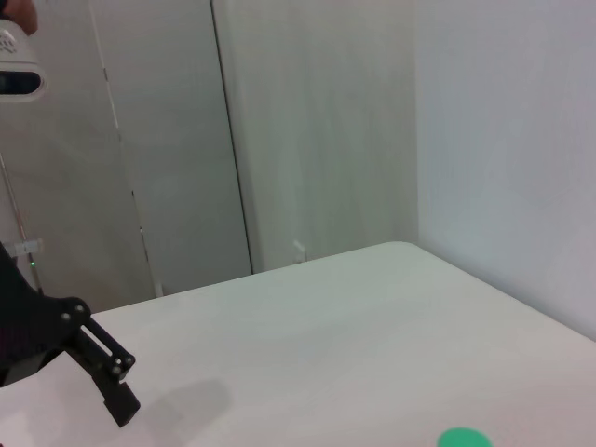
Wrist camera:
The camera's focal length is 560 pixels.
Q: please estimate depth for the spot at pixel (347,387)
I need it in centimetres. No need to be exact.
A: The estimated depth of the spot at pixel (347,387) from the camera is 48 cm.
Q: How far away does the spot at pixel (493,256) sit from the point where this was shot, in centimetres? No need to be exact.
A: The estimated depth of the spot at pixel (493,256) from the camera is 64 cm.
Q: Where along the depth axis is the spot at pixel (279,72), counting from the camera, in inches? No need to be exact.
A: The distance from the camera to the spot at pixel (279,72) is 61 in.
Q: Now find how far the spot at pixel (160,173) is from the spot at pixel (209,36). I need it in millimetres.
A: A straight line from the spot at pixel (209,36) to the spot at pixel (160,173) would be 523 mm long.
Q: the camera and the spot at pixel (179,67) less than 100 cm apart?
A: Nope.
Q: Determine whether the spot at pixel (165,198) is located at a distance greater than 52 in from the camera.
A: Yep.
